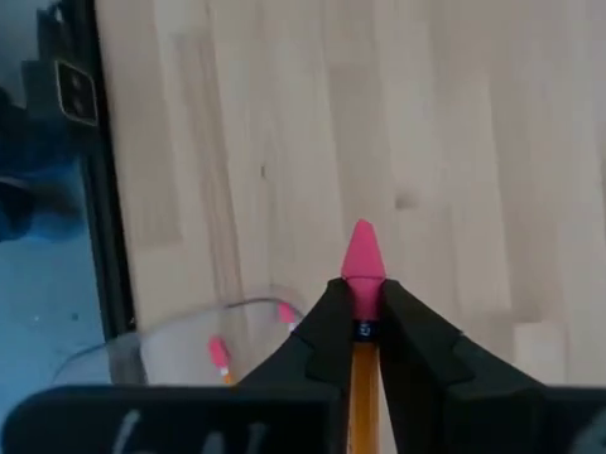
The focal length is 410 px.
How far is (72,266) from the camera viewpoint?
107.9 cm

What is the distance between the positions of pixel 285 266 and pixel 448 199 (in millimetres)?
153

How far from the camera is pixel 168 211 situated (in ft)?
1.20

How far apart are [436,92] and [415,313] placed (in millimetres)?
312

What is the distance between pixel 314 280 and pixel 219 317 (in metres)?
0.09

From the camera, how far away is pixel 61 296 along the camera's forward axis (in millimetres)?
1088

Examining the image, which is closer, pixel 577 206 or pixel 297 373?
pixel 297 373

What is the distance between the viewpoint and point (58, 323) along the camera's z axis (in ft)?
3.60

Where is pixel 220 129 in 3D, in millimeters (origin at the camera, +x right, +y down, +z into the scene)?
(-70, -84, 358)

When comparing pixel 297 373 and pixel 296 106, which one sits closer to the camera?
pixel 297 373

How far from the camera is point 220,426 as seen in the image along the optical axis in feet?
0.12

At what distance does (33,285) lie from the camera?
1092 mm

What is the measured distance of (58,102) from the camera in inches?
12.14

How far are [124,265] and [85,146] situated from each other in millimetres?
105

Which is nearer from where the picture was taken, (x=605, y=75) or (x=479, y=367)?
(x=479, y=367)

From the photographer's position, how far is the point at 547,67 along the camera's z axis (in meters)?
0.34

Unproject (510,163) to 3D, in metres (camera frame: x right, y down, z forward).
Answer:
(0.181, -0.056, 0.347)

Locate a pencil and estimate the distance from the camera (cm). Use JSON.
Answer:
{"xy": [362, 289], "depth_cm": 9.7}
